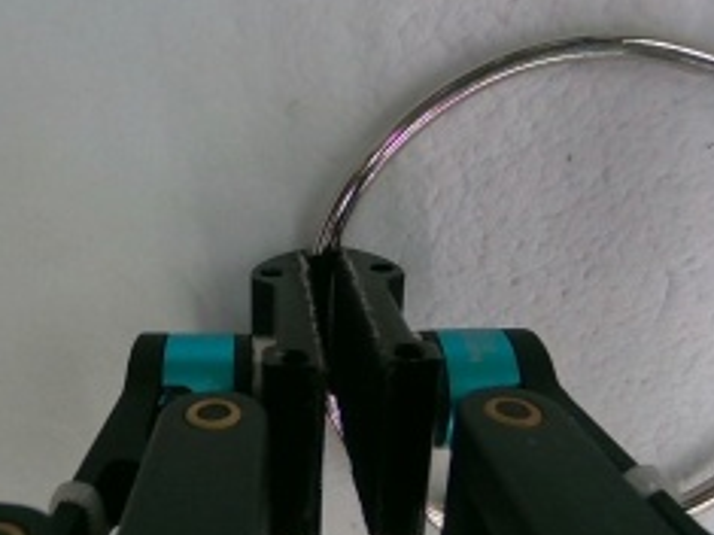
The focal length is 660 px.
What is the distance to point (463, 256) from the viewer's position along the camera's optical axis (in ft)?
0.361

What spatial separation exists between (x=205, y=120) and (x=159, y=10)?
0.016 meters

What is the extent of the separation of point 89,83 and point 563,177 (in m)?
0.073

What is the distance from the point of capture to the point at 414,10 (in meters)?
0.097

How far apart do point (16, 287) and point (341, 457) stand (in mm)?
59

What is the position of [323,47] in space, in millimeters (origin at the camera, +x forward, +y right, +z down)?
(96, -5, -32)

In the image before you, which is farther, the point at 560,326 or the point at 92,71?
the point at 560,326

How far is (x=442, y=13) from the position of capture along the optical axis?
3.86 inches

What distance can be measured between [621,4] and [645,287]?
0.147 feet

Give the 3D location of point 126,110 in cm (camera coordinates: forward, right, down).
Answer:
(9.4, -3.4, -2.3)

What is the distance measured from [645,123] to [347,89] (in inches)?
1.81

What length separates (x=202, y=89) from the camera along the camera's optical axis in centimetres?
9.5

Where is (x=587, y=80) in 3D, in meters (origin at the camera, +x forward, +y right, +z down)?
(0.105, 0.034, -0.028)

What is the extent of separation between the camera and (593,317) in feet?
0.385

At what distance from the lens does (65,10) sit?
0.088m

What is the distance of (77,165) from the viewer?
95mm

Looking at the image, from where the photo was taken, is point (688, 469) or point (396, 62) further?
point (688, 469)

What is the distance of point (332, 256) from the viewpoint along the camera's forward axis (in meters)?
0.101

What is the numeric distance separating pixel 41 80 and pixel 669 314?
0.107 metres

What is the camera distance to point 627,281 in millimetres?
116

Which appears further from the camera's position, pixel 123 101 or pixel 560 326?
pixel 560 326
